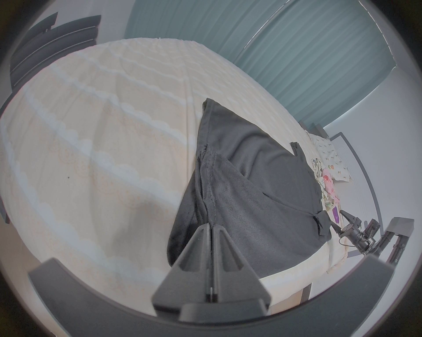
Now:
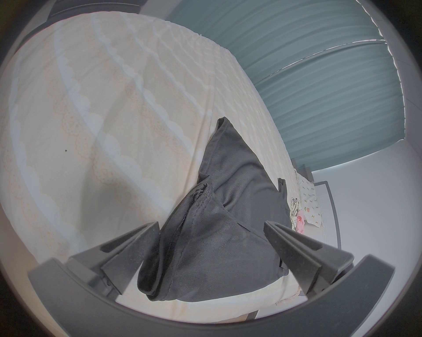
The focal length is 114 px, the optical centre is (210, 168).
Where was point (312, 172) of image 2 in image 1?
[324, 128]
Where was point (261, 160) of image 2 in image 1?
[264, 129]
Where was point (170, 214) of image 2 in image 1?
[178, 205]
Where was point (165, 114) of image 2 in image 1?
[147, 116]
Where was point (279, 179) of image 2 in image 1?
[291, 143]
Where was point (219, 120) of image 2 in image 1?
[203, 103]
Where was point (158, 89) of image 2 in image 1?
[134, 98]
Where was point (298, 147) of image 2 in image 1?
[301, 107]
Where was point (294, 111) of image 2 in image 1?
[282, 73]
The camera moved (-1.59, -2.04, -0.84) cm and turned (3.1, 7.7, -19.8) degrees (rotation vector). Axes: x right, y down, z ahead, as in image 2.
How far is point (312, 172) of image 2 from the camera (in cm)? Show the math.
In image 1: (324, 128)
Lens distortion: too large to triangulate
Depth ≈ 161.9 cm
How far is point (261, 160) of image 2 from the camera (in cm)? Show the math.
In image 1: (264, 129)
Lens distortion: too large to triangulate
Depth ≈ 36.6 cm
